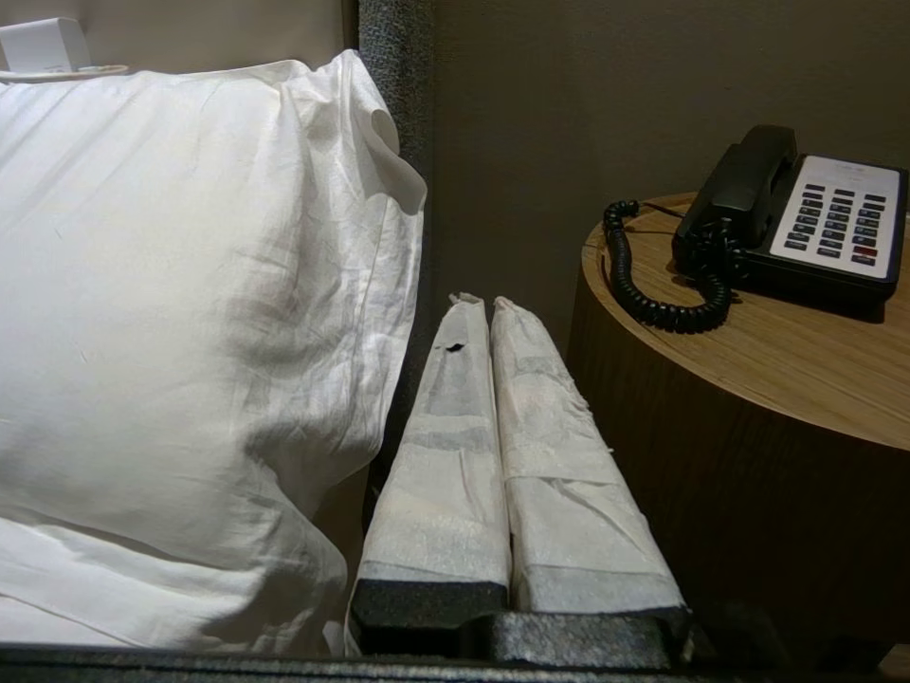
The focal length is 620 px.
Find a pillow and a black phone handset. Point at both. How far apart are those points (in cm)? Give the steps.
Pillow: at (114, 385), depth ≈ 28.0 cm
Black phone handset: at (746, 235), depth ≈ 46.0 cm
Gap across the image ≈ 39.5 cm
Depth gap = 46.0 - 28.0 = 18.0 cm
Distance = √(gap across the image² + depth gap²) = √(39.5² + 18.0²) = 43.4 cm
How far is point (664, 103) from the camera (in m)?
0.678
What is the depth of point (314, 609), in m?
0.333
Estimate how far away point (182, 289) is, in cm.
31.5
